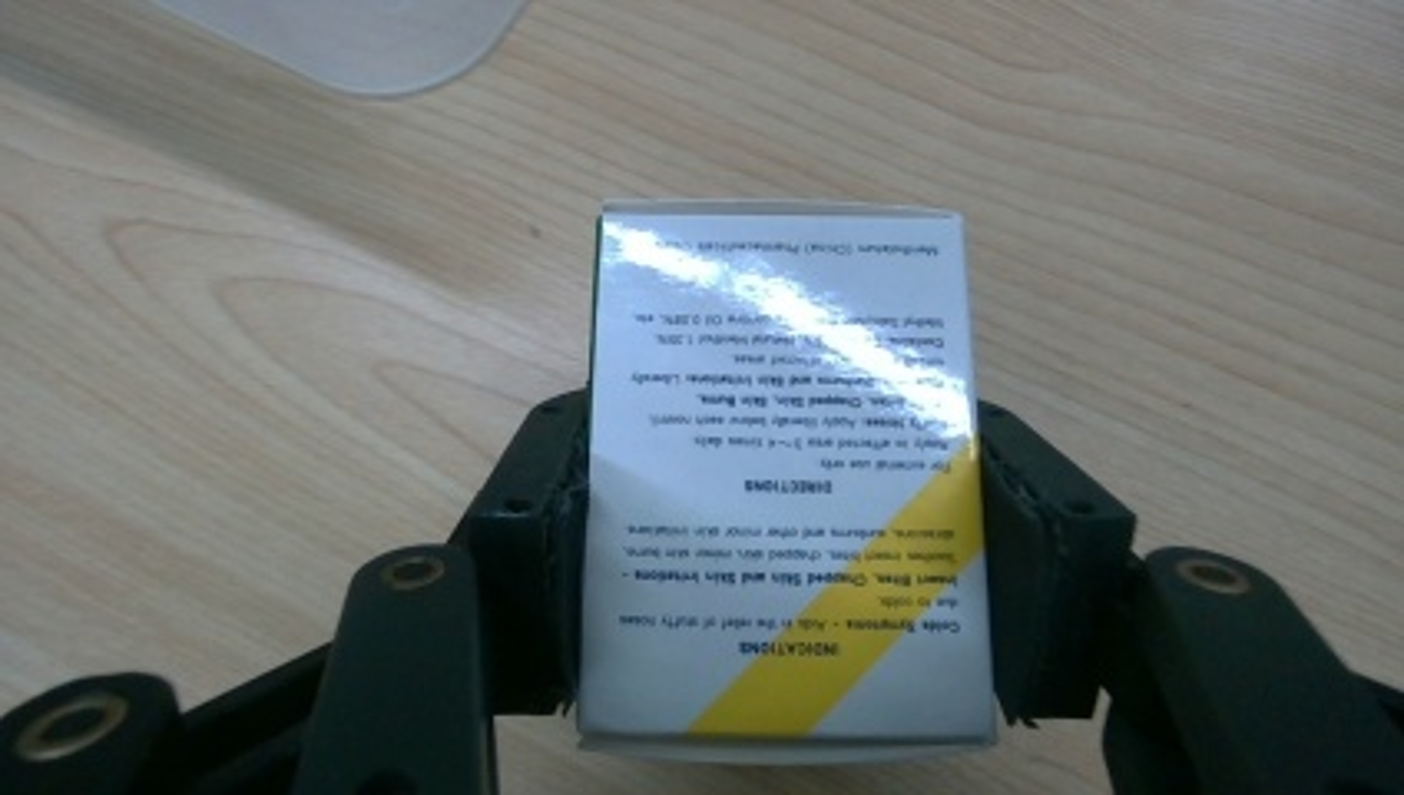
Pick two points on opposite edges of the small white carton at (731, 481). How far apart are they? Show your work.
Actual span ≈ 4.5 cm
Edge pixels: (591, 481), (978, 481)
Apparent span = 978 − 591 = 387 px
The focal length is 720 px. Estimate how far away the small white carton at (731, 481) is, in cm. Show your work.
Depth = focal length × actual span / apparent span = 720 × 4.5 / 387 = 8.4 cm
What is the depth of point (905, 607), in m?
0.080
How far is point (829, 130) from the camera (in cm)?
16.1
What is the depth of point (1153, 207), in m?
0.158
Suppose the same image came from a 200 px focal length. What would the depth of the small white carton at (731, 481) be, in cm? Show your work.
Depth = focal length × actual span / apparent span = 200 × 4.5 / 387 = 2.3 cm
